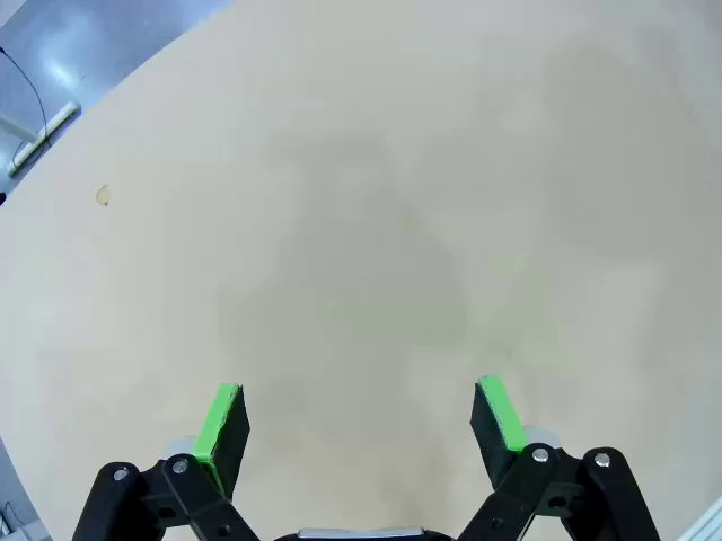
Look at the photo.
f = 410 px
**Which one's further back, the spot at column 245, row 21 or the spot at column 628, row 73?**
The spot at column 245, row 21

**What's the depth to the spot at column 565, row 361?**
0.238 m

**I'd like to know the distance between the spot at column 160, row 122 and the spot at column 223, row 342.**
0.187 m

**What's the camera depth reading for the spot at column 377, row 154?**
0.268 m

